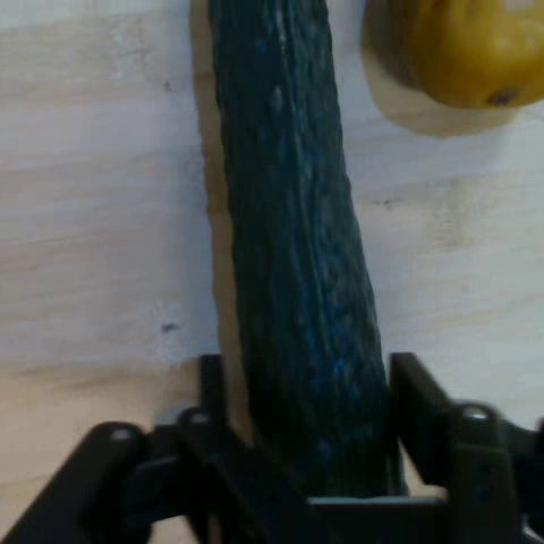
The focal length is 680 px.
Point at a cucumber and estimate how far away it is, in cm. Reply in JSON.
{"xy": [306, 305], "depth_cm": 17.0}
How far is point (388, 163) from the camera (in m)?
0.228
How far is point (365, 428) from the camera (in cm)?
16.6
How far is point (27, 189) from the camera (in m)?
0.219
